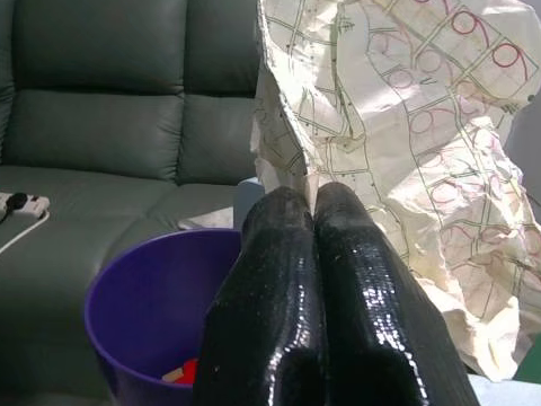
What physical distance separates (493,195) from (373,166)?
0.041 metres

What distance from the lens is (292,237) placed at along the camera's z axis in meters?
0.071

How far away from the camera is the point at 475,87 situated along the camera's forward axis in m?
0.158

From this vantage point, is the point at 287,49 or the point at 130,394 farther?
the point at 130,394

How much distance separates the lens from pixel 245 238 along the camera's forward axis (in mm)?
78

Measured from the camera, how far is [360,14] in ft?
0.484

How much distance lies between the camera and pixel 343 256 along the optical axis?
6.9 centimetres

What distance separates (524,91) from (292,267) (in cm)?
13.8

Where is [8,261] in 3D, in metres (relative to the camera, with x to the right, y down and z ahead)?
(-0.487, 0.107, 0.847)

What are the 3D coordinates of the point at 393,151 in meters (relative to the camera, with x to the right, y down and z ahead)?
(0.041, -0.017, 0.152)

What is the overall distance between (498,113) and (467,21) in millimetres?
34

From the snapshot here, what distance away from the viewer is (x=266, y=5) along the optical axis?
13.2 cm

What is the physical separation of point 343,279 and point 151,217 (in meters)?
0.982

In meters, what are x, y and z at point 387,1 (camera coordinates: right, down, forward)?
(0.039, -0.066, 0.147)

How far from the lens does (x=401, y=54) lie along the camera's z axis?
15.4 centimetres

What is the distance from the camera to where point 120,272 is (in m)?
0.579

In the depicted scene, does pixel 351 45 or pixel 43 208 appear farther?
pixel 43 208

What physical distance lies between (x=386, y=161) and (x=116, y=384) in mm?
405

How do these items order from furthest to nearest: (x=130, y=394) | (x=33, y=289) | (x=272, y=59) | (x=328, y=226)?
(x=33, y=289) > (x=130, y=394) > (x=272, y=59) > (x=328, y=226)

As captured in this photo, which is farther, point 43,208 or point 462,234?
point 43,208

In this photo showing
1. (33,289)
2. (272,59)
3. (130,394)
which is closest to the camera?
(272,59)

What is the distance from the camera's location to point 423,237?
14.5cm

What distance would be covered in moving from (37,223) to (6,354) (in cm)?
25.5
